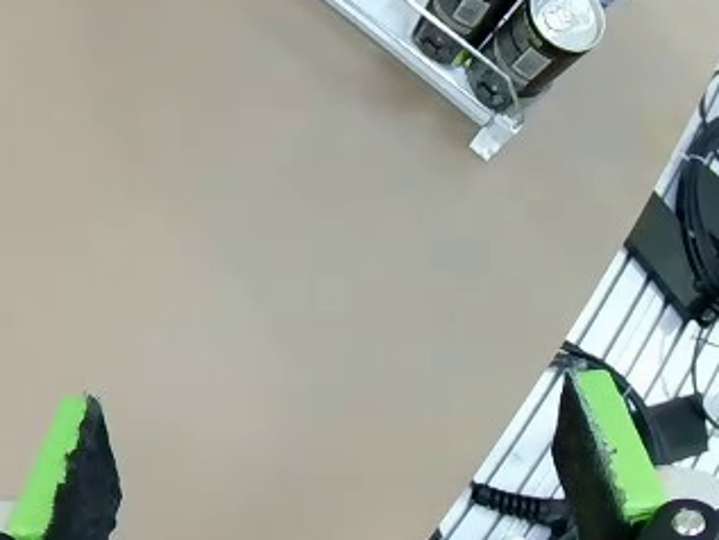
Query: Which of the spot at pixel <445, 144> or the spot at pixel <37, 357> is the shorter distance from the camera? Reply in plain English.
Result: Between the spot at pixel <445, 144> and the spot at pixel <37, 357>, the lens is nearest to the spot at pixel <37, 357>.
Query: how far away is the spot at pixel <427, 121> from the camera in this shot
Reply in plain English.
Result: Relative to the camera, the spot at pixel <427, 121> sits at a depth of 58 centimeters.
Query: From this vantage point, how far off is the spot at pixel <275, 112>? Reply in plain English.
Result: The distance between the lens and the spot at pixel <275, 112> is 55 centimeters.
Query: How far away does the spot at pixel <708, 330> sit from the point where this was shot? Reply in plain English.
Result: The distance between the lens and the spot at pixel <708, 330> is 77 centimeters.
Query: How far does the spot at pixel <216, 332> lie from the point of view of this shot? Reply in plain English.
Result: From the viewpoint of this photo, the spot at pixel <216, 332> is 52 centimeters away.
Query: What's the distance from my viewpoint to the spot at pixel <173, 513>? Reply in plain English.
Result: The spot at pixel <173, 513> sits 50 centimeters from the camera.
